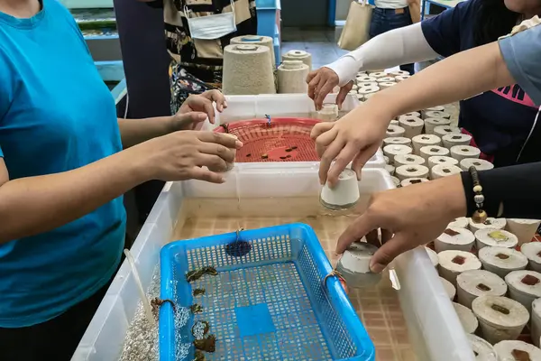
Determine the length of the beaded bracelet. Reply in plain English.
Looks like 0.07 metres.
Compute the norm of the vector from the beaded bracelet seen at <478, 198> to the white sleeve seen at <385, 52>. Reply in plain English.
The distance is about 0.72 metres.
